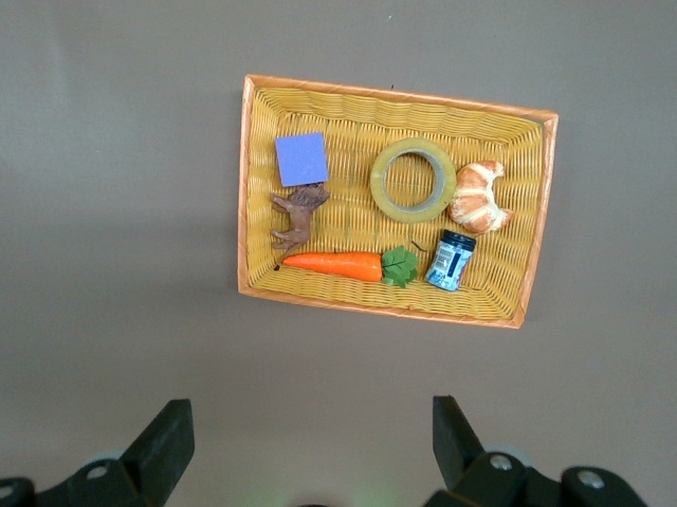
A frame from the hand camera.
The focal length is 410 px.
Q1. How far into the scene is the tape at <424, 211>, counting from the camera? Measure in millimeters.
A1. approx. 543 mm

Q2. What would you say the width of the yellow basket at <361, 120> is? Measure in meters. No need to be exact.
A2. approx. 0.39 m

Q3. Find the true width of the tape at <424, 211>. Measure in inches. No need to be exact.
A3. approx. 4 in

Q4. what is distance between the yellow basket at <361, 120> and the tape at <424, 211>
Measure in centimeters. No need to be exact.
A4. approx. 15 cm

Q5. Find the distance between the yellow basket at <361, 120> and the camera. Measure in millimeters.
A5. approx. 558 mm

